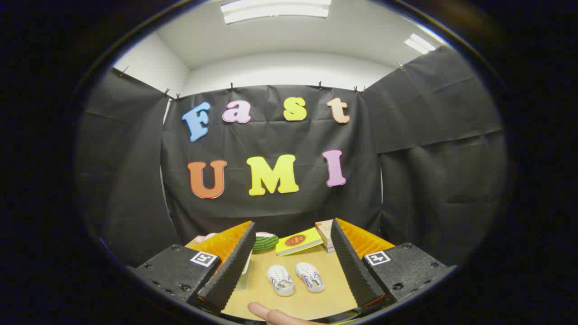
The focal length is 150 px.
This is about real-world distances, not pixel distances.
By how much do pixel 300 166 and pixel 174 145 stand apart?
1104mm

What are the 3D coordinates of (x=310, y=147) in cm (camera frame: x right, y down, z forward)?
(13.5, -14.0, 109.0)

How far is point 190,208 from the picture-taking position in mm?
885

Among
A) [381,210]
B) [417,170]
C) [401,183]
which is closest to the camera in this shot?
[417,170]

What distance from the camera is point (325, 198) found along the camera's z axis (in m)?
1.048

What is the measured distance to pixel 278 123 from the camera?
3.583 feet

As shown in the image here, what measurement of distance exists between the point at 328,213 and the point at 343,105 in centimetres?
106.1

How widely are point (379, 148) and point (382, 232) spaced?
855 millimetres

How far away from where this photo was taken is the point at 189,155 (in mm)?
957

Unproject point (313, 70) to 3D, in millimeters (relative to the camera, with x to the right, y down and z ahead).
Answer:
(217, -1135, 1211)

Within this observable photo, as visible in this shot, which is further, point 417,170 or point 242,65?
point 242,65

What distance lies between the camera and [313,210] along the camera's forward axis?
102.3 cm

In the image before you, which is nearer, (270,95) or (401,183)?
(401,183)

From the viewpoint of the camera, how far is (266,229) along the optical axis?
949 mm

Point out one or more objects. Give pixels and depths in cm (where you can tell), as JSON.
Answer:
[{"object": "yellow book", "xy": [299, 241], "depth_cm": 72.4}, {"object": "light wooden table", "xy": [311, 295]}]

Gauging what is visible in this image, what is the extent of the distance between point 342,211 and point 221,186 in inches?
37.41

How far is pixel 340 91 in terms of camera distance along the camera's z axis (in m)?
1.172

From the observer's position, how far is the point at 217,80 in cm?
109.4
